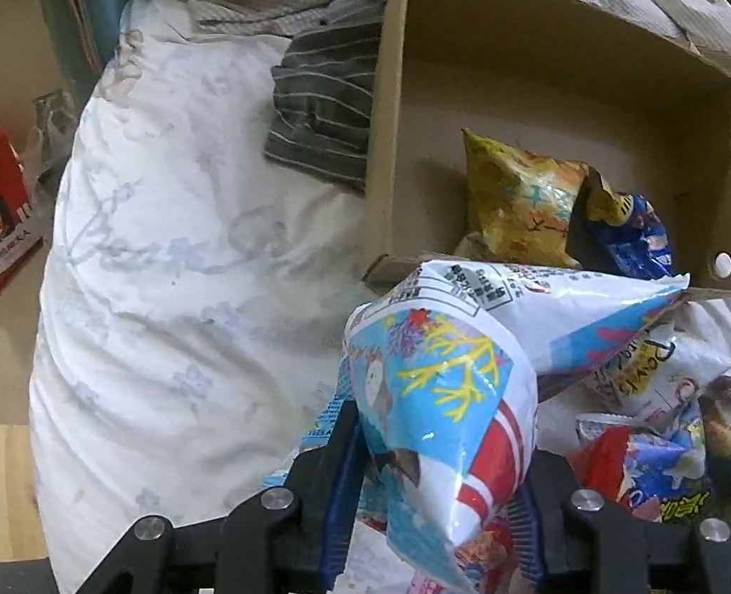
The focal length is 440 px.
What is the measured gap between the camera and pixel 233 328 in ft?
0.80

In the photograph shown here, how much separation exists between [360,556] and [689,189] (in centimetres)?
37.8

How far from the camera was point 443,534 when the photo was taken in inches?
2.53

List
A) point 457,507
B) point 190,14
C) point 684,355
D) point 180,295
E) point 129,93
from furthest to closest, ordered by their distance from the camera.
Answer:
point 190,14 → point 129,93 → point 180,295 → point 684,355 → point 457,507

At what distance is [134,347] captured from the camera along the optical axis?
24.3cm

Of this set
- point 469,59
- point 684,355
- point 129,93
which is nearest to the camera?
point 684,355

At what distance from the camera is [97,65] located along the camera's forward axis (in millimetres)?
384

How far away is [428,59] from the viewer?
0.29 metres

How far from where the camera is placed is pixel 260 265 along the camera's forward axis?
0.905ft

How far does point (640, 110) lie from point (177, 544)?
0.43m

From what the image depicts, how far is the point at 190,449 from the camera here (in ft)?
0.73

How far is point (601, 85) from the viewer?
0.951ft

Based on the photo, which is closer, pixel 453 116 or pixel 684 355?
pixel 684 355

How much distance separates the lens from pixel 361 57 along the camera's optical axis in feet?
0.97

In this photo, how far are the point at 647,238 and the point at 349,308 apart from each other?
0.684 ft

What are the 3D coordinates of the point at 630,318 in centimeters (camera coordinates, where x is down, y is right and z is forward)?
(0.5, 6.4, 9.1)

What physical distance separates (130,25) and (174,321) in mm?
403

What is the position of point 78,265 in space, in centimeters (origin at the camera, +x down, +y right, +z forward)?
(-2.3, -21.1, 26.7)

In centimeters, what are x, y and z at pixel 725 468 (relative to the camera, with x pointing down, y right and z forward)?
(10.1, 20.6, 17.4)

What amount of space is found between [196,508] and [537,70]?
379 millimetres

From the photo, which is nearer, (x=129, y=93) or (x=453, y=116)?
(x=453, y=116)

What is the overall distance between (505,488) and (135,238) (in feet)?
0.95

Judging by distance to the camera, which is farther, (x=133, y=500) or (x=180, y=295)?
(x=180, y=295)
